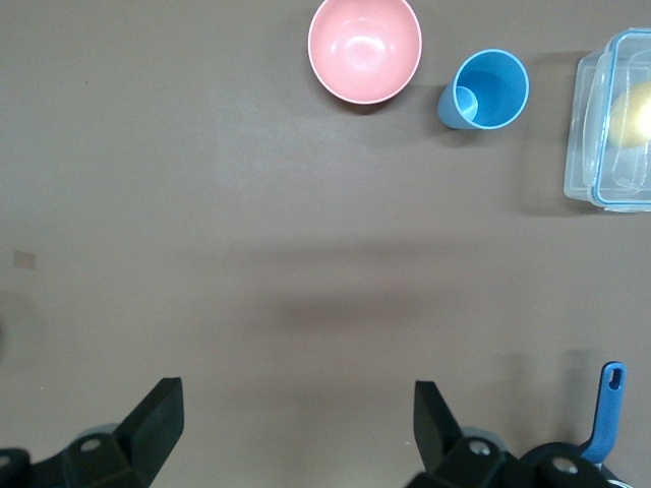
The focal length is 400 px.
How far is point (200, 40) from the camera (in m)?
0.509
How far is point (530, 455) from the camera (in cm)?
60.1
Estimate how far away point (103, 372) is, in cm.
57.7
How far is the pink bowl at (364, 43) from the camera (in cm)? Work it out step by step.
True size: about 13.4 cm
Edges: (308, 52), (420, 52)
Apparent size = 420 - 308 = 112 px
Distance from the camera = focal length * true size / apparent size = 400 * 13.4 / 112 = 47.9 cm
